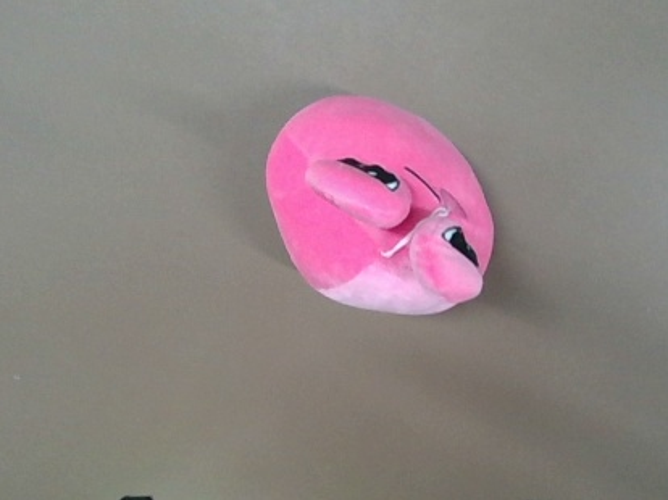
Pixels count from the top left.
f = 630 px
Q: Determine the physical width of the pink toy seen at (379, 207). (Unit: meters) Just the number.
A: 0.147
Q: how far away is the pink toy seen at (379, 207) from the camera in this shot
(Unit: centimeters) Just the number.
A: 35.4
